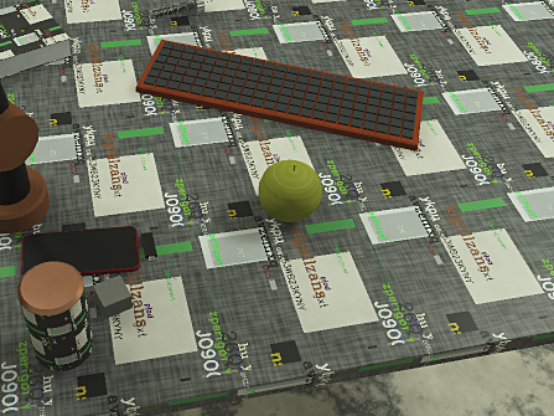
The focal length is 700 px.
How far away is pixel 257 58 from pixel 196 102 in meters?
0.14

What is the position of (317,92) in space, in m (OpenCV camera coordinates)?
(0.062, -0.179, 1.101)

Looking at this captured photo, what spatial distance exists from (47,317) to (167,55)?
57.6 centimetres

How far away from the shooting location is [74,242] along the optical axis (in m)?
0.86

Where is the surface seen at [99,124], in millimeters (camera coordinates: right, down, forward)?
(-263, -124, 1020)

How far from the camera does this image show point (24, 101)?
103.6 cm

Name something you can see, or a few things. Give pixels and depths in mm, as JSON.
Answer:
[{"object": "can", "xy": [56, 314], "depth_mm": 666}, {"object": "keyboard", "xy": [285, 93], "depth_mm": 1086}, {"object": "bolt", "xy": [191, 5], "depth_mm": 1210}, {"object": "phone", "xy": [84, 250], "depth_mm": 855}]

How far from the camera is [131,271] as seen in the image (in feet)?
2.79

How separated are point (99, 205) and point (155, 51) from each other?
33.0 centimetres

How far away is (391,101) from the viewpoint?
110.3 cm

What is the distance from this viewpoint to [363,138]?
3.462 feet

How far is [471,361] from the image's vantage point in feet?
5.94

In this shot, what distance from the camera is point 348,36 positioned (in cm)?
123.4

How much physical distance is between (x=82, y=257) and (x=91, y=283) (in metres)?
0.04

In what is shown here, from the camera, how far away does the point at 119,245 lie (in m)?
0.87
